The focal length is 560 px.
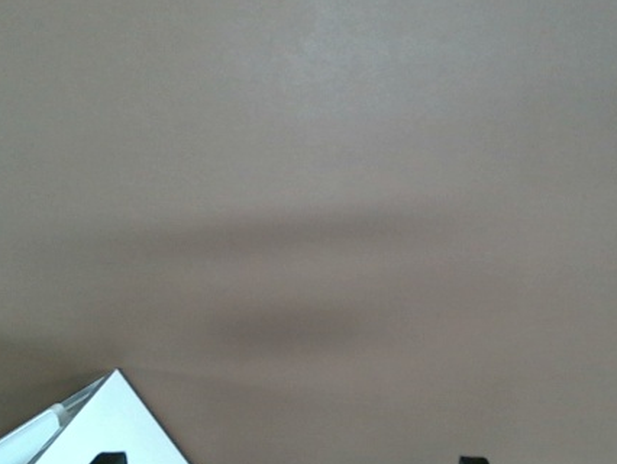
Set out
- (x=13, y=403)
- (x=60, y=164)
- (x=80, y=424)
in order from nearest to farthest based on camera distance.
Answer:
(x=80, y=424)
(x=60, y=164)
(x=13, y=403)

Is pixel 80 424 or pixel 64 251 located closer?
pixel 80 424

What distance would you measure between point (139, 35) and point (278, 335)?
0.932 ft

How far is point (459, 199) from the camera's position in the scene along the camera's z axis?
494mm

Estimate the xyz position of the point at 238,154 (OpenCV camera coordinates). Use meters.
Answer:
(-0.060, -0.066, 0.491)

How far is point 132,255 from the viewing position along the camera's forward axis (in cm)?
51.1

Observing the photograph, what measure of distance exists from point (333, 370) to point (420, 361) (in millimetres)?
83

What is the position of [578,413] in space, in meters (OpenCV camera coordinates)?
(0.268, 0.180, 0.532)

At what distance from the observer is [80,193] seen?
50.1cm

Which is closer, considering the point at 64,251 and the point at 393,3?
the point at 393,3

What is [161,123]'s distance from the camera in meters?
0.49

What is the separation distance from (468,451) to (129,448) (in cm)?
32.2

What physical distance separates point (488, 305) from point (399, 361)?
10.0 centimetres

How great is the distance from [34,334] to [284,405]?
0.24 m

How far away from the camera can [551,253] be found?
501 millimetres

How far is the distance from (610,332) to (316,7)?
398 millimetres

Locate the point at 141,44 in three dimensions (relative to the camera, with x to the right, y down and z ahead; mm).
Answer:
(-137, -154, 476)

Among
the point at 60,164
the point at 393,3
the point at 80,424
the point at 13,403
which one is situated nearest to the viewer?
the point at 80,424

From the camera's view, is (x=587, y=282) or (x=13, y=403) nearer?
(x=587, y=282)

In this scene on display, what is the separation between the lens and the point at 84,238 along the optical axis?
1.669 feet

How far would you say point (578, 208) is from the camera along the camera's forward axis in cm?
49.3

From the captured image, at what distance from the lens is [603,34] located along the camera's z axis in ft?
1.52

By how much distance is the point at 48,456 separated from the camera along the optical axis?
387 millimetres
